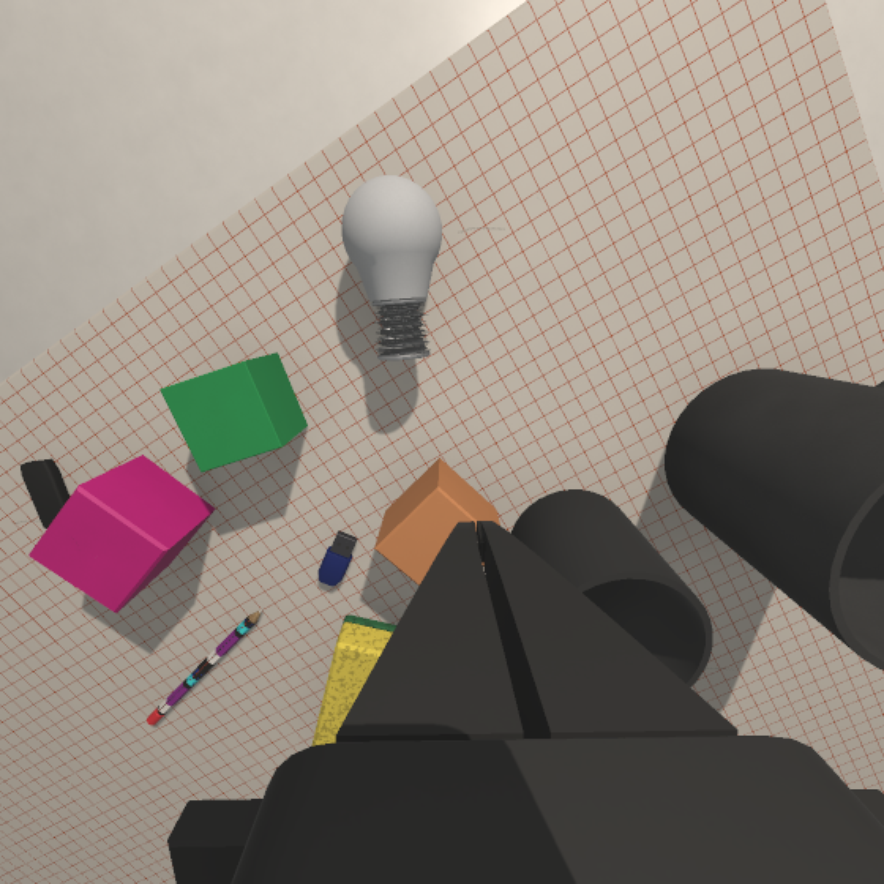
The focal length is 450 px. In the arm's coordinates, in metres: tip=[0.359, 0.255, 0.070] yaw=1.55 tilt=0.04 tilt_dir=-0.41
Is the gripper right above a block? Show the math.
Block: pixel (428, 518)
Where the gripper would land: (465, 457)
Gap right in the image: about -0.019 m
Gap up in the image: about -0.015 m
Image right, in the arm's axes = (cos(yaw), sin(yaw)) = (cos(1.55), sin(1.55)) = (0.021, 1.000)
Image up, in the arm's axes = (-sin(yaw), cos(yaw)) = (-1.000, 0.021)
Move = gap right * image right + gap up * image up = -0.019 * (0.021, 1.000) + (-0.015) * (-1.000, 0.021) = (0.015, -0.019) m
New position = tip + move = (0.359, 0.255) + (0.015, -0.019) = (0.374, 0.236) m
Length of the move = sqrt(0.015^2 + (-0.019)^2) = 0.024 m
Lined up (within 0.02 m)? 0.024 >= 0.02, so no
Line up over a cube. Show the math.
Cube: pixel (235, 411)
Where the gripper would land: (465, 457)
Gap right in the image: about -0.104 m
Gap up in the image: about 0.036 m
Image right, in the arm's axes = (cos(yaw), sin(yaw)) = (cos(1.55), sin(1.55)) = (0.021, 1.000)
Image up, in the arm's axes = (-sin(yaw), cos(yaw)) = (-1.000, 0.021)
Move = gap right * image right + gap up * image up = -0.104 * (0.021, 1.000) + 0.036 * (-1.000, 0.021) = (-0.038, -0.103) m
New position = tip + move = (0.359, 0.255) + (-0.038, -0.103) = (0.321, 0.152) m
Length of the move = sqrt((-0.038)^2 + (-0.103)^2) = 0.110 m
Lined up to begin with (within 0.02 m)? 0.110 >= 0.02, so no
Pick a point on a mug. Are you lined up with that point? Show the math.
Mug: pixel (614, 553)
Where the gripper would land: (465, 457)
Gap right in the image: about 0.059 m
Gap up in the image: about -0.020 m
Image right, in the arm's axes = (cos(yaw), sin(yaw)) = (cos(1.55), sin(1.55)) = (0.021, 1.000)
Image up, in the arm's axes = (-sin(yaw), cos(yaw)) = (-1.000, 0.021)
Move = gap right * image right + gap up * image up = 0.059 * (0.021, 1.000) + (-0.020) * (-1.000, 0.021) = (0.021, 0.059) m
New position = tip + move = (0.359, 0.255) + (0.021, 0.059) = (0.380, 0.314) m
Length of the move = sqrt(0.021^2 + 0.059^2) = 0.063 m
Lined up (within 0.02 m)? 0.063 >= 0.02, so no
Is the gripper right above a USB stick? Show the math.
USB stick: pixel (337, 559)
Where the gripper would land: (465, 457)
Gap right in the image: about -0.073 m
Gap up in the image: about -0.059 m
Image right, in the arm's axes = (cos(yaw), sin(yaw)) = (cos(1.55), sin(1.55)) = (0.021, 1.000)
Image up, in the arm's axes = (-sin(yaw), cos(yaw)) = (-1.000, 0.021)
Move = gap right * image right + gap up * image up = -0.073 * (0.021, 1.000) + (-0.059) * (-1.000, 0.021) = (0.057, -0.074) m
New position = tip + move = (0.359, 0.255) + (0.057, -0.074) = (0.416, 0.181) m
Length of the move = sqrt(0.057^2 + (-0.074)^2) = 0.093 m
Lined up (within 0.02 m)? 0.093 >= 0.02, so no
